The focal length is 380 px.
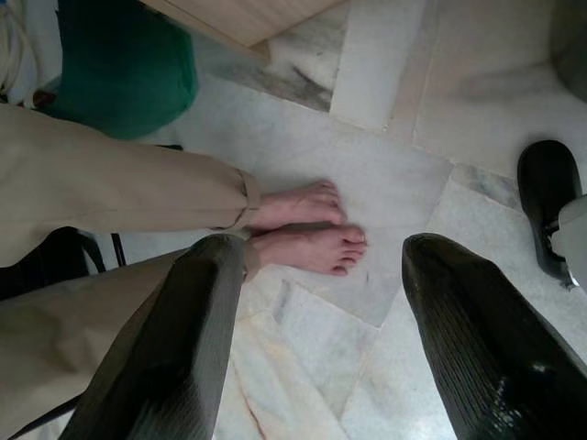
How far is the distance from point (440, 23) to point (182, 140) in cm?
56.9

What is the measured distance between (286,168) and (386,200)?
0.655 feet

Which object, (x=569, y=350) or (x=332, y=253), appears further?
(x=332, y=253)

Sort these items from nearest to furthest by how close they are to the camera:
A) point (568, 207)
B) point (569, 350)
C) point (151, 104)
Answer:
point (569, 350) < point (568, 207) < point (151, 104)

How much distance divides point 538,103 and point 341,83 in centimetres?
30.5

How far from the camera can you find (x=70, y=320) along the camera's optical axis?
36.3cm

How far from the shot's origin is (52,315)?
0.356 metres

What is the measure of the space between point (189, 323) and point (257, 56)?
698 millimetres

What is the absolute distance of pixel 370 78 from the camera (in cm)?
63.1

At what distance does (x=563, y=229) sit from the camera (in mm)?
436

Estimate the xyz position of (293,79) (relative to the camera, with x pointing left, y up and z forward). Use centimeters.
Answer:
(0.4, 25.4, 68.9)

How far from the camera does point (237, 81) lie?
748mm

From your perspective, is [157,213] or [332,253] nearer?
[157,213]

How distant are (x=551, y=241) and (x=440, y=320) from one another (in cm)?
52.3

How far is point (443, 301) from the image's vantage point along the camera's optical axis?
0.075 m

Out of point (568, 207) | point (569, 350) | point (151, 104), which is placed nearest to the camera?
point (569, 350)

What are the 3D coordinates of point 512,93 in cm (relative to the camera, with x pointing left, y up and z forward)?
(-32.4, 18.3, 55.4)

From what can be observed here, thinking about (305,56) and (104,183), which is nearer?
(104,183)

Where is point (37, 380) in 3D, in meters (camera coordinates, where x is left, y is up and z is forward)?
(0.228, -0.146, 0.325)

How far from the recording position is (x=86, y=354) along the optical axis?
360 millimetres

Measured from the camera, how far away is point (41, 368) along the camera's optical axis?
0.329 meters

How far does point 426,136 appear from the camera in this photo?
0.607 meters

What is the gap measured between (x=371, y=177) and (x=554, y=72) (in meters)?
0.299
